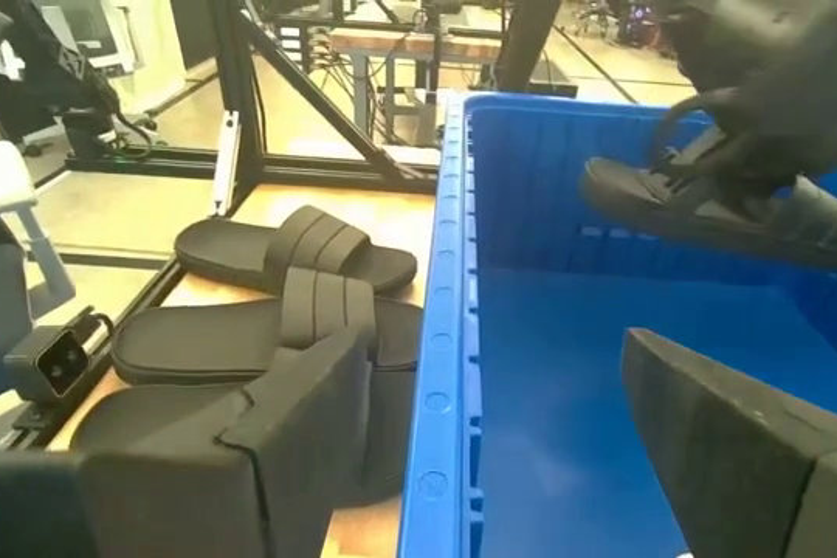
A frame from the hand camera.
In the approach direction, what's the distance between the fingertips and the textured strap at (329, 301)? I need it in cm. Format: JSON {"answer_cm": 30.8}
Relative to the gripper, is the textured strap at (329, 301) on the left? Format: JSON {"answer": true}
